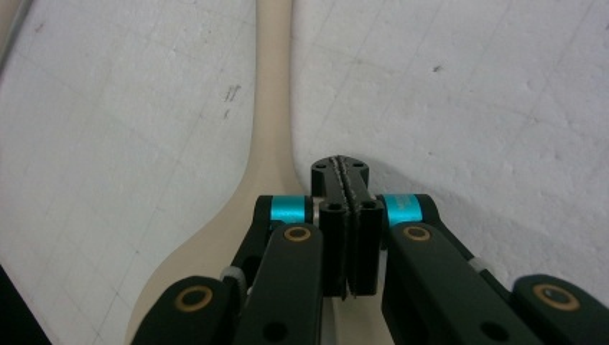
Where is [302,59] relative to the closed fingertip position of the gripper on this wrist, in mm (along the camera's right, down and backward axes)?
(-10, -51, -12)

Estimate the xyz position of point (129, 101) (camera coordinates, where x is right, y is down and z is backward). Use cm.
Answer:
(-9.4, -3.8, -16.6)

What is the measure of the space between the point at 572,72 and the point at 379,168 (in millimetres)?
59

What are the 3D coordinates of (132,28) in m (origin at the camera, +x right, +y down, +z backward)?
(-0.097, -0.081, -0.174)

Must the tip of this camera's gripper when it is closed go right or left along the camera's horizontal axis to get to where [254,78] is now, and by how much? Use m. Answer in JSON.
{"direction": "left", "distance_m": 0.030}

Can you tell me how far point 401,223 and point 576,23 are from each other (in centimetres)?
7.9

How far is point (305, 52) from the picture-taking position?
12.4cm

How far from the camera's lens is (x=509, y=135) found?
0.091 m

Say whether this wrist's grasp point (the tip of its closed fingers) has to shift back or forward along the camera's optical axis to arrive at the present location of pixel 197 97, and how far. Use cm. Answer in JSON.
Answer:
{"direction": "forward", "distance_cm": 3.3}

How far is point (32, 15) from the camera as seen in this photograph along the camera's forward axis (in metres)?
0.226

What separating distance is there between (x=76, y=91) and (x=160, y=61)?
0.072 meters

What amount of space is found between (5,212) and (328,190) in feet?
0.794

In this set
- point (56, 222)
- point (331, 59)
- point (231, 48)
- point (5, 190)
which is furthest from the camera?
point (5, 190)

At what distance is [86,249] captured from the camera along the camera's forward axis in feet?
0.542

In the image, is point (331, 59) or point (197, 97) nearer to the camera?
point (331, 59)

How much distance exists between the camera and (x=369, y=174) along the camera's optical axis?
0.350 ft

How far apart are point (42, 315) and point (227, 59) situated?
176 millimetres

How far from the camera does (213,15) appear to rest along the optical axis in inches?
5.84

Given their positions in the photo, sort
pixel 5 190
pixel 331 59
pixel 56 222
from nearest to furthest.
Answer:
pixel 331 59 → pixel 56 222 → pixel 5 190

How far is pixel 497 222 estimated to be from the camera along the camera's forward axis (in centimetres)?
9.0

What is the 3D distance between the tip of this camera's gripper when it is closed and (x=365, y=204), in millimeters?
41

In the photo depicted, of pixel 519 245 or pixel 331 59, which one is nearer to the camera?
pixel 519 245

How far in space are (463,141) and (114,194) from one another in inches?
6.44

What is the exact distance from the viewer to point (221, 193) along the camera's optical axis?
0.132m

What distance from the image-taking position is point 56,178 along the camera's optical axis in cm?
18.6

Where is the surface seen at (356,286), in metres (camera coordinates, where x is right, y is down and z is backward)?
(0.012, 0.027, -0.073)

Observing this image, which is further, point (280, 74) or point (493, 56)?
point (280, 74)
